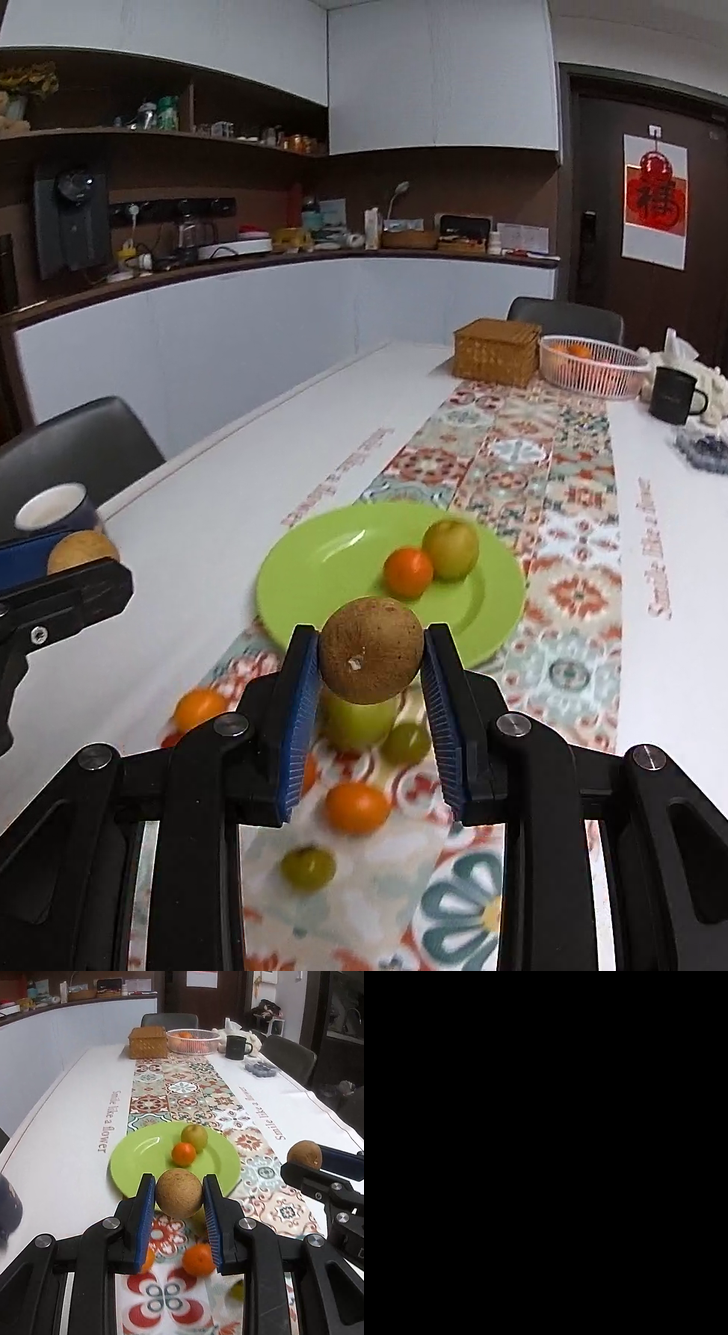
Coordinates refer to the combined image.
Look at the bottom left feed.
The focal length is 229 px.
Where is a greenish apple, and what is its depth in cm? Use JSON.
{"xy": [194, 1136], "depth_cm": 39.4}
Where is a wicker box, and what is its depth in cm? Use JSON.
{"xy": [149, 1041], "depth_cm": 87.6}
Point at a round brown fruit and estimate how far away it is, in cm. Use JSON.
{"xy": [180, 1192], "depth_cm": 10.3}
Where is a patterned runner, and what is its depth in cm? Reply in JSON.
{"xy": [181, 1093], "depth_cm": 64.1}
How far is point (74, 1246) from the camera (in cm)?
6.6
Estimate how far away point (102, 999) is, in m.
1.66
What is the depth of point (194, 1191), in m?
0.11
